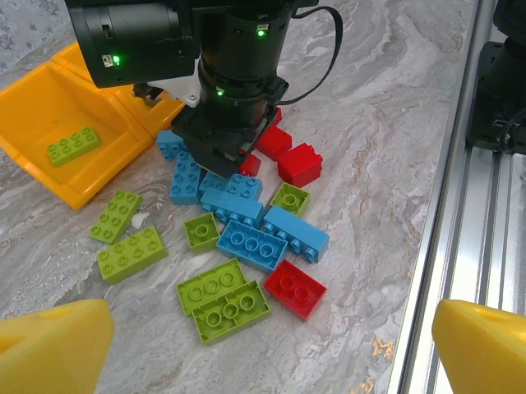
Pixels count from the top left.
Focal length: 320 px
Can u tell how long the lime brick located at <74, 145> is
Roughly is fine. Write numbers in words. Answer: sixty-four millimetres
